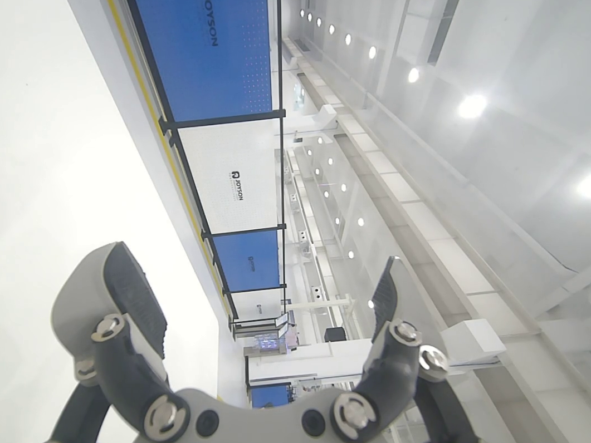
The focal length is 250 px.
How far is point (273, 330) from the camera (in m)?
3.632
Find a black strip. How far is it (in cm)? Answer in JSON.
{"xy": [273, 114], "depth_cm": 211.3}
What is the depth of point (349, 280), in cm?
539.6
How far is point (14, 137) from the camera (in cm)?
22.2
